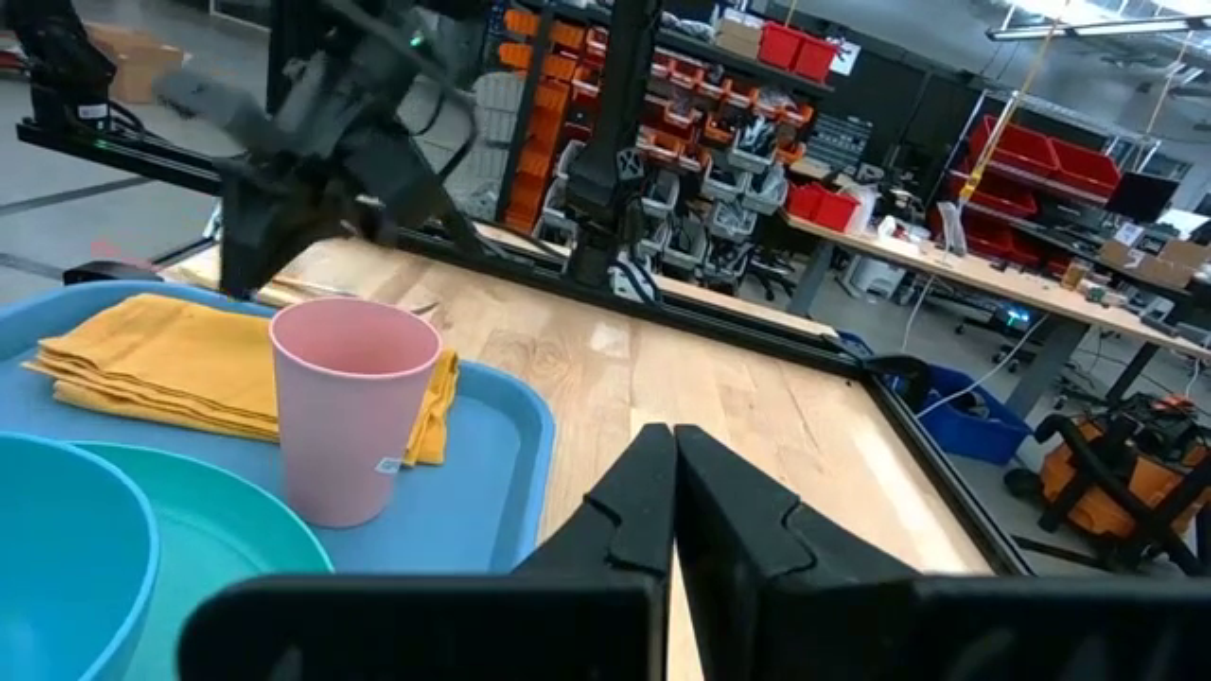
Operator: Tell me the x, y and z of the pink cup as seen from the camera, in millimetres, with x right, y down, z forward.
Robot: (-141, 1, 340)
